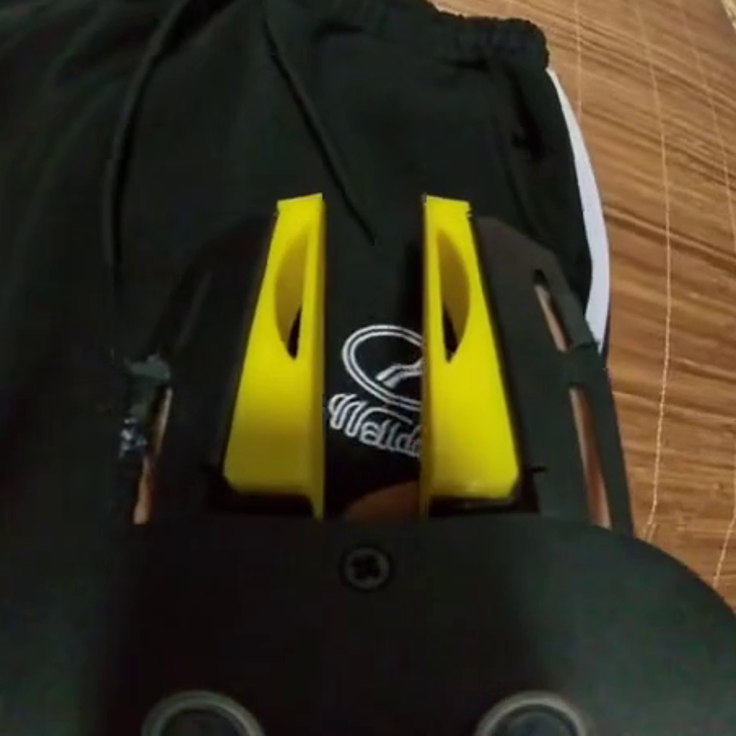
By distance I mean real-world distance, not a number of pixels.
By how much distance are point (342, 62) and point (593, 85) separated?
225 mm

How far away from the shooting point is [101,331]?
0.676 ft

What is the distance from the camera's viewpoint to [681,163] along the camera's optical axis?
0.964 ft

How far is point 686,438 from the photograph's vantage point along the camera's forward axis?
25.3 centimetres

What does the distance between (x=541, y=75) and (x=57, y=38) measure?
1.051 feet

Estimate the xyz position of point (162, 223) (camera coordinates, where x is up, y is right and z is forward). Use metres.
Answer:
(0.068, -0.106, 0.209)

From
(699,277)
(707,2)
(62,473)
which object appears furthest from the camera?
(707,2)

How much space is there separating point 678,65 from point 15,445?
613 mm

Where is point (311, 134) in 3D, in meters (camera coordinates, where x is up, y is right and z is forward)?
(0.124, -0.032, 0.221)

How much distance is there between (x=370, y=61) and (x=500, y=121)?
0.090m

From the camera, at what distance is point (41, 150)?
0.195 m

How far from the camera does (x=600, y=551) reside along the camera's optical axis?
2.19 inches

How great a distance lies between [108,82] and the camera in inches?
7.79

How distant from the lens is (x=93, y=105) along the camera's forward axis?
194mm

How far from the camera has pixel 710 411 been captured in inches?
10.16

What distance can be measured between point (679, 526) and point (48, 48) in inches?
19.73

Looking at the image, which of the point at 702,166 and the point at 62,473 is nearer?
the point at 62,473

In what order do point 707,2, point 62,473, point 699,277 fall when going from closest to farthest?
1. point 62,473
2. point 699,277
3. point 707,2

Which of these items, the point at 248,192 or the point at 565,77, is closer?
the point at 248,192

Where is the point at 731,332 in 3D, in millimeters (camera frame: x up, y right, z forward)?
(6, 262, 271)

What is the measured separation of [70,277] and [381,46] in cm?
22.9

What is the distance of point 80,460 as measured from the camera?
0.200 meters
